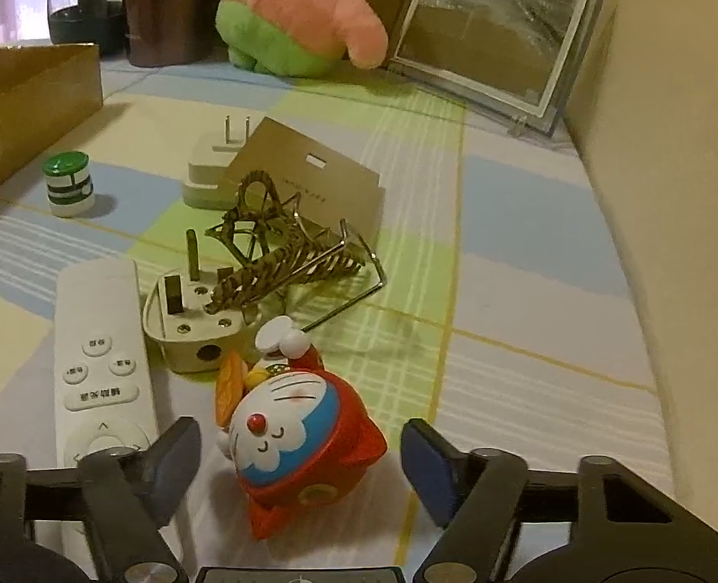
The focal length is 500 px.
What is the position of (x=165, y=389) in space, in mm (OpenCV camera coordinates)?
(-78, 39, 193)

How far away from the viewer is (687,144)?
0.823ft

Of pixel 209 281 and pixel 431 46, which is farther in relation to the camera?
pixel 431 46

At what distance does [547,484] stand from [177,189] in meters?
0.294

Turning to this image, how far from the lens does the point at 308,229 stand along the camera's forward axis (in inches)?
10.03

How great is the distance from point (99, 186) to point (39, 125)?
98 mm

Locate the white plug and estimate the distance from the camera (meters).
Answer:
(192,326), 0.196 meters

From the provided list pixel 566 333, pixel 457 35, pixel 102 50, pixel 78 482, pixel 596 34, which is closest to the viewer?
pixel 78 482

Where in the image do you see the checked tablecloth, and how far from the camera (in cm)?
(519, 215), 34.2 cm

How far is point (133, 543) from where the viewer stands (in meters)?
0.059

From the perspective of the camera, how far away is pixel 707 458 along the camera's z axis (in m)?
0.173

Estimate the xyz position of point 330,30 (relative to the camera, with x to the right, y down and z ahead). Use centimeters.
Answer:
(-2.2, -26.1, 46.2)

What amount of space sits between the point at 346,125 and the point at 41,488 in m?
0.400

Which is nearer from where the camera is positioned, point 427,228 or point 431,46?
point 427,228

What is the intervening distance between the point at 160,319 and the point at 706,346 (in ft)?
0.811

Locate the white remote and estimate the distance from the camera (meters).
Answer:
[99, 372], 0.174 meters

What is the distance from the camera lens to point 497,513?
0.073 metres

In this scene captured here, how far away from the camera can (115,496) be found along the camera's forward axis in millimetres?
71

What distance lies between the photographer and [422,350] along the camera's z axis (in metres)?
0.232

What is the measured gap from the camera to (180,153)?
354mm
